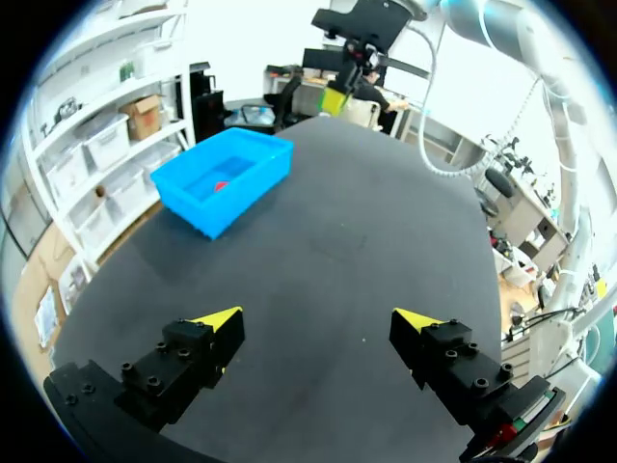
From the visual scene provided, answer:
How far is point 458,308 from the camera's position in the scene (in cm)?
26.0

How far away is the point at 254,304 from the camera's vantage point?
0.224 meters

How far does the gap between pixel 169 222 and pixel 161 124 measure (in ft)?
4.186

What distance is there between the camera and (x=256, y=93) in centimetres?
200.6

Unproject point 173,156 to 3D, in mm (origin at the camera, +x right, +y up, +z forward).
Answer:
(-1020, 561, 1094)

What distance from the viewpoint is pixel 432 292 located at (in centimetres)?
27.3

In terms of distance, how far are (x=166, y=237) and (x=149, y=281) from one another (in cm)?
8.0

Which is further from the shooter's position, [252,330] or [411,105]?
[411,105]

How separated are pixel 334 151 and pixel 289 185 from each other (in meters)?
0.215

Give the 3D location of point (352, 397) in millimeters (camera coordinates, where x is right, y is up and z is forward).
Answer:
(38, -175, 167)

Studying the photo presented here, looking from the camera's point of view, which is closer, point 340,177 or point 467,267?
point 467,267

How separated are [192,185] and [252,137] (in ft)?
0.521

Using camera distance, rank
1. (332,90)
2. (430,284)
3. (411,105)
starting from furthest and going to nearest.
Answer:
(411,105), (430,284), (332,90)

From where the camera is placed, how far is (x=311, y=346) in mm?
202

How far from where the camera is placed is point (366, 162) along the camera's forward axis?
1.686 ft

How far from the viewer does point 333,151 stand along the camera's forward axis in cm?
52.4

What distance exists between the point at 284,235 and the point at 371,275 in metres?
0.140

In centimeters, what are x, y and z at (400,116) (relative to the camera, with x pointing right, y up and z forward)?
(95.5, 137.4, 190.2)

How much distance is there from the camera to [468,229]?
40.9 cm

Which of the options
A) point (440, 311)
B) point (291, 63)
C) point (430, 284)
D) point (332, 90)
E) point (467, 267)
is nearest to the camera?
point (332, 90)

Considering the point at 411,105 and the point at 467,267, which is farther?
the point at 411,105

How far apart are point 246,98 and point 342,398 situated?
2666 mm

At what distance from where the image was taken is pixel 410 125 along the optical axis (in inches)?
86.04
